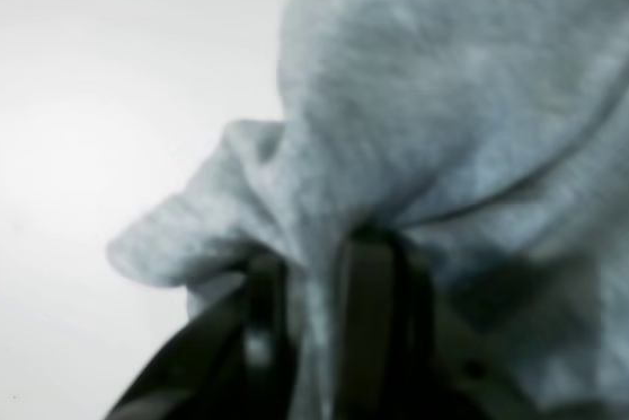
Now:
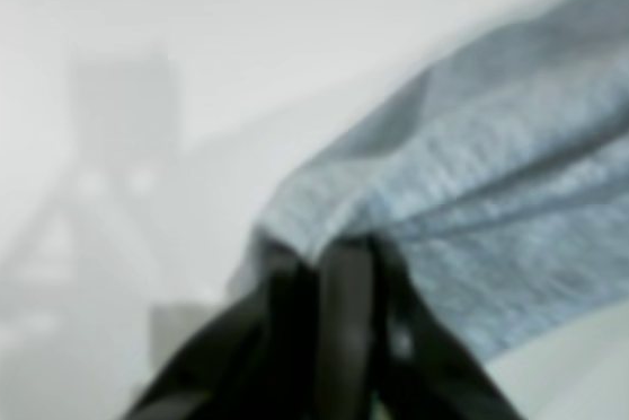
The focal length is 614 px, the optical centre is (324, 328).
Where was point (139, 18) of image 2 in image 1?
[173, 76]
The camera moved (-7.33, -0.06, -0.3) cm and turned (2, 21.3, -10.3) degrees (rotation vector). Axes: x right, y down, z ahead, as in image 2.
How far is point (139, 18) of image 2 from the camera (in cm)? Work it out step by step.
Match in image 1: (173, 76)
Lens distortion: small
With the camera's turn undone = (173, 76) rotated by (-2, -21.3, 10.3) degrees = (-43, 13)
Parallax in x = -43 − 139 = -182 px
Pixels from centre = -43 − 324 = -367 px
Depth = (focal length × move right − pixels from centre × move ahead) / parallax = (614 × (-7.33) − (-367) × (-0.3)) / (-182) = (-4500.62 − 110.1) / (-182) = -4610.72 / (-182) = 25.3 cm
